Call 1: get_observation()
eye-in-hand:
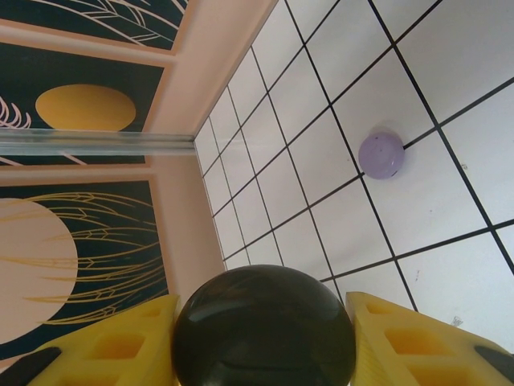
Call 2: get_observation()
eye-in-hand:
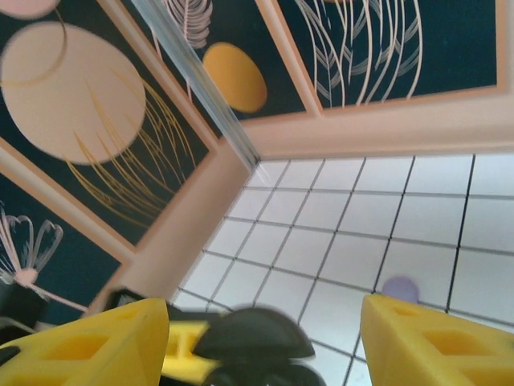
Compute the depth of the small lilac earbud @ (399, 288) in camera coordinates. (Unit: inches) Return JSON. {"result_in": 17.7}
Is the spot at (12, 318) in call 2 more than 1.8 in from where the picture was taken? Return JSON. {"result": true}
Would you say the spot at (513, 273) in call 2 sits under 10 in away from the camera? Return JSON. {"result": false}
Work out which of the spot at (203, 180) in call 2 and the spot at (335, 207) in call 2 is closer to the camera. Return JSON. {"result": "spot at (335, 207) in call 2"}
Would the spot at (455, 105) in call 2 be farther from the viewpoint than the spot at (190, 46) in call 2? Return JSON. {"result": false}
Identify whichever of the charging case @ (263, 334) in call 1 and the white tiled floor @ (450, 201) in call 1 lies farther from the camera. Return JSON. {"result": "white tiled floor"}
